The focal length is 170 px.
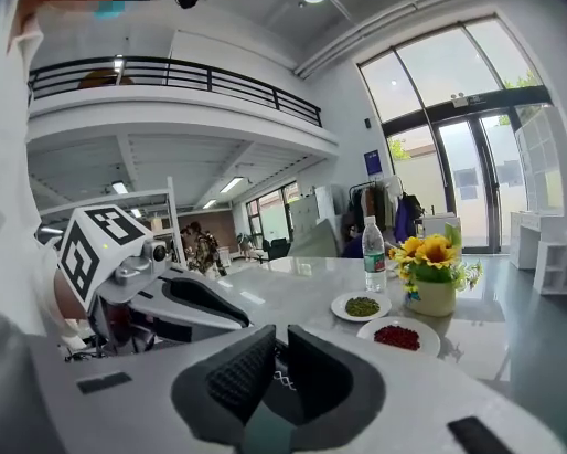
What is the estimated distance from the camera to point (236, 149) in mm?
3158

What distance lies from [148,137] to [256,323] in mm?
2995

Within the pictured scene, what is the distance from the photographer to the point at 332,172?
378.2 cm

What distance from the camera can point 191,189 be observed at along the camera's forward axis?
450.0cm

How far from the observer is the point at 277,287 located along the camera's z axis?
25.87 inches

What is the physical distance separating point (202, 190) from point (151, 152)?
2416 millimetres

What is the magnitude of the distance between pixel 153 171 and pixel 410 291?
4166mm

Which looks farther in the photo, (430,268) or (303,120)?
(303,120)

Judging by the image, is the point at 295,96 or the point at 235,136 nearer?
the point at 235,136

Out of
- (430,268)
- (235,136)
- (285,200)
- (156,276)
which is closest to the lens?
(156,276)

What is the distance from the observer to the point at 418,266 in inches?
11.06

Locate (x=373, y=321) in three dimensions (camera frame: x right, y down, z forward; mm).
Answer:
(195, 199, 299)

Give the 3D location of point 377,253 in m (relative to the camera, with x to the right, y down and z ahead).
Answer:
(0.276, 0.073, 0.448)

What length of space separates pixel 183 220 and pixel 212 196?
4.110 feet

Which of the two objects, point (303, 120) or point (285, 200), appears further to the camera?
point (285, 200)

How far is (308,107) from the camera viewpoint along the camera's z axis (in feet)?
11.653

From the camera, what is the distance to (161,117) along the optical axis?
1.382 meters

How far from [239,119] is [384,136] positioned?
111.61 inches

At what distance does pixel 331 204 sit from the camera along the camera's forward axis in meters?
3.522

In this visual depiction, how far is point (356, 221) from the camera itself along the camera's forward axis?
122.79 inches

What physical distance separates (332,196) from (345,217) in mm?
537

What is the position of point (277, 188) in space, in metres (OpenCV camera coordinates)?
(-0.188, -1.222, 5.228)

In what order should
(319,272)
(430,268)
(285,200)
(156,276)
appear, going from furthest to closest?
(285,200)
(319,272)
(430,268)
(156,276)
